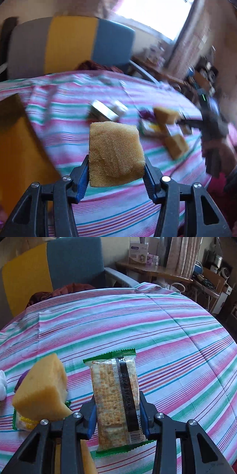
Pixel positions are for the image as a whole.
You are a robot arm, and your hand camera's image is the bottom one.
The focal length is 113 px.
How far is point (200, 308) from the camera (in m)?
0.321
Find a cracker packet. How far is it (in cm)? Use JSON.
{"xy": [116, 401], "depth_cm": 9.7}
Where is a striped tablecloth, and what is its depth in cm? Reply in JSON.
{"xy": [173, 338], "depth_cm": 21.4}
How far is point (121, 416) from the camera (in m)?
0.092
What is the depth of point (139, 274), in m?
0.564
